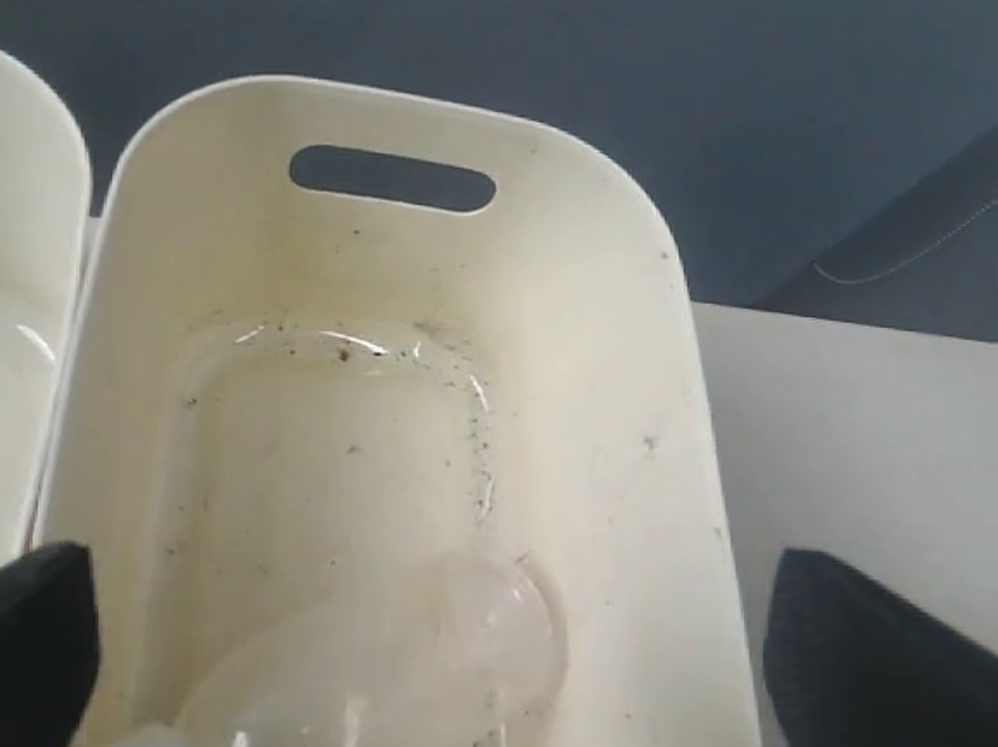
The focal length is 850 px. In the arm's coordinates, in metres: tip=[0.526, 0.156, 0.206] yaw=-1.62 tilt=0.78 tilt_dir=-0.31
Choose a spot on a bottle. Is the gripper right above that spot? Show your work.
Bottle: at (332, 711)
Spot straight below the gripper: (282, 681)
Offset right in the picture ≈ 0.020 m
Offset up in the picture ≈ -0.010 m
Picture right, in the arm's axes = (cos(yaw), sin(yaw)) = (cos(-1.62), sin(-1.62)) = (-0.049, -0.999)
Picture up, in the arm's axes = (-sin(yaw), cos(yaw)) = (0.999, -0.049)
Move = offset right * picture right + offset up * picture up = 0.020 * (-0.049, -0.999) + (-0.010) * (0.999, -0.049) = (-0.011, -0.019) m
Goal = tip + move = (0.526, 0.156) + (-0.011, -0.019) = (0.515, 0.137) m
Distance to move = sqrt((-0.011)^2 + (-0.019)^2) = 0.022 m
Lined up (within 0.02 m)? 0.022 >= 0.02, so no
